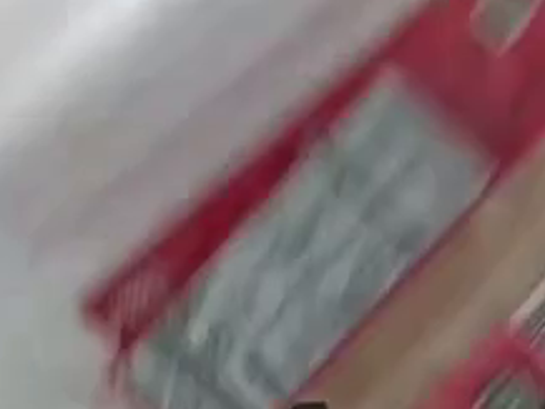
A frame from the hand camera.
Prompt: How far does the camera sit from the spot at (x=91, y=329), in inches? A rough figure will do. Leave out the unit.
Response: 10

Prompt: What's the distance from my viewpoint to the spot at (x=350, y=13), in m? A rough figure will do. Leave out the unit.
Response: 0.24

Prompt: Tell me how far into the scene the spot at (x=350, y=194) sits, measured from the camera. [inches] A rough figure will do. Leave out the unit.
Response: 8

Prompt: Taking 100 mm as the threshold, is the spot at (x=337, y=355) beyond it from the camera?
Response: yes

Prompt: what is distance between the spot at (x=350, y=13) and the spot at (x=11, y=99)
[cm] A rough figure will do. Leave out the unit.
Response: 10

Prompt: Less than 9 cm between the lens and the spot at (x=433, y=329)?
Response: no

